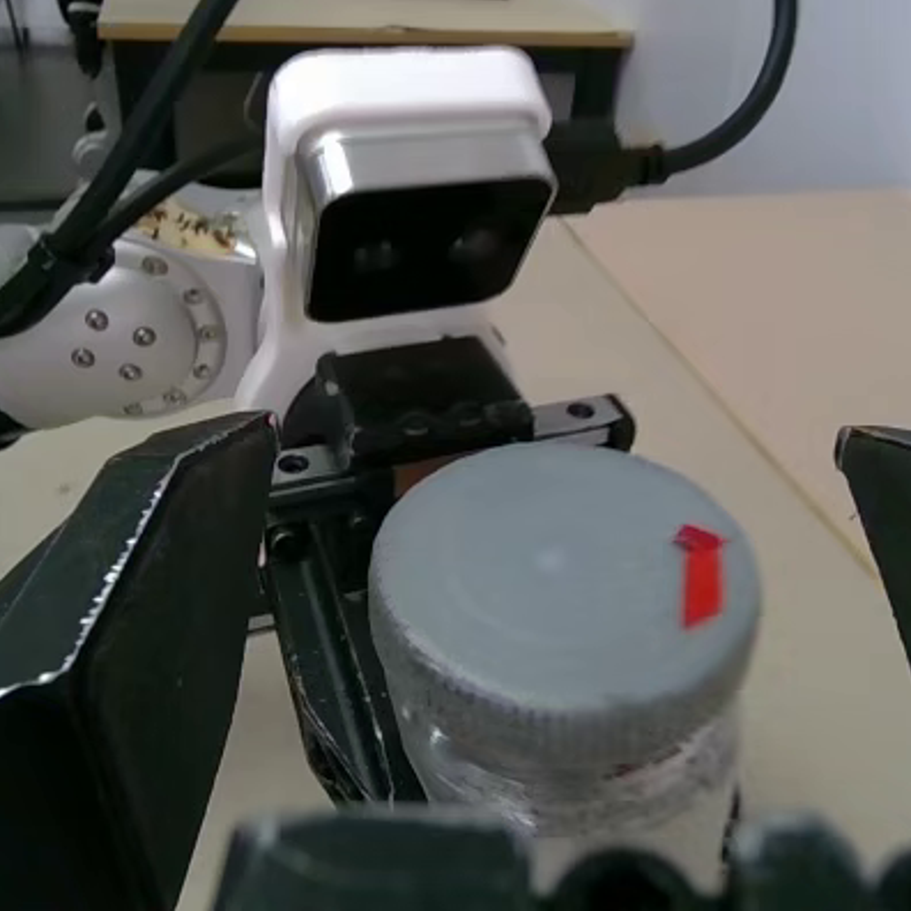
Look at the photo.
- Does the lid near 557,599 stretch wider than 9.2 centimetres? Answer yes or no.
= no
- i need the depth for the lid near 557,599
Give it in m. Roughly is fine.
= 0.10
